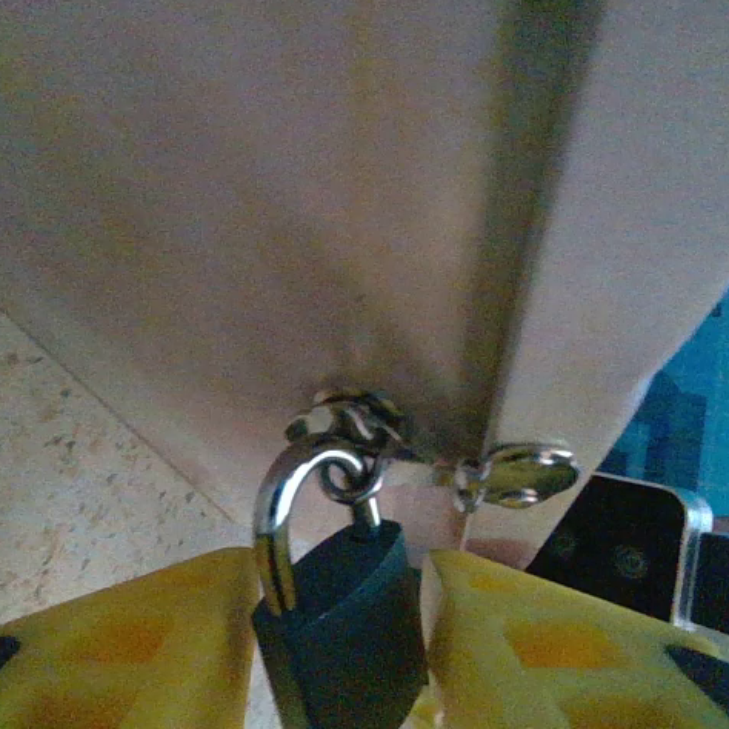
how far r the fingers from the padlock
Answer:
about 2.0cm
